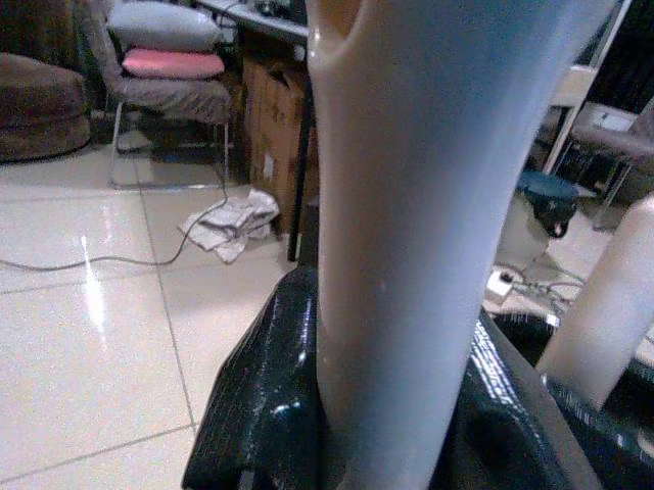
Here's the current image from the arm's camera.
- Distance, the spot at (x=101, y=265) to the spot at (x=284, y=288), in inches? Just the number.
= 48.9
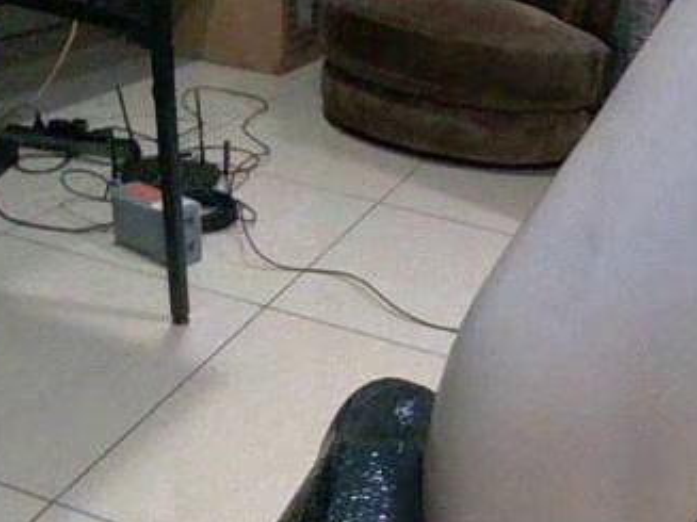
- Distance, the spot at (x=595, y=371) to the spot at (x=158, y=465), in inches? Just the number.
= 41.5
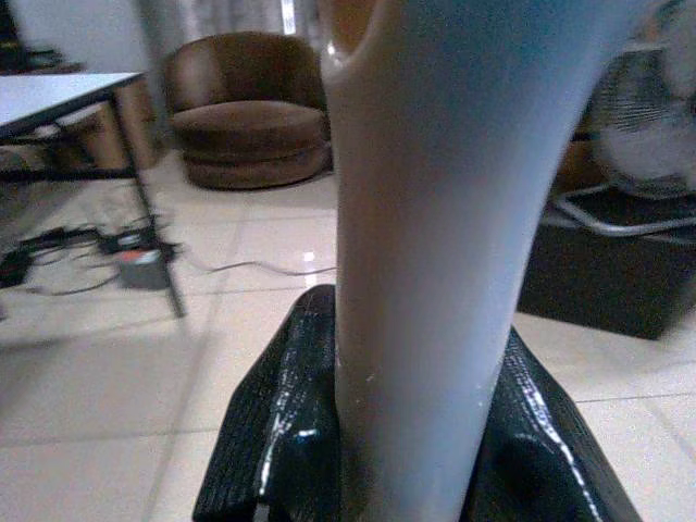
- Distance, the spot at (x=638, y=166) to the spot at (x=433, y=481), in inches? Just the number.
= 44.8
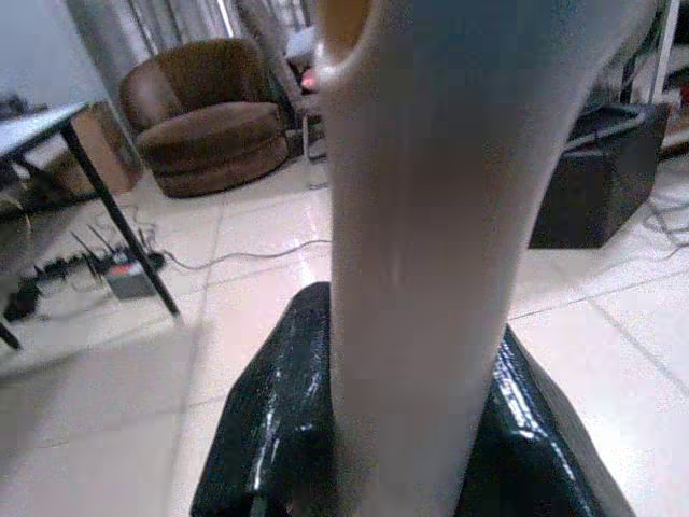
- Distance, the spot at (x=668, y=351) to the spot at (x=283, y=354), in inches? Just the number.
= 44.2
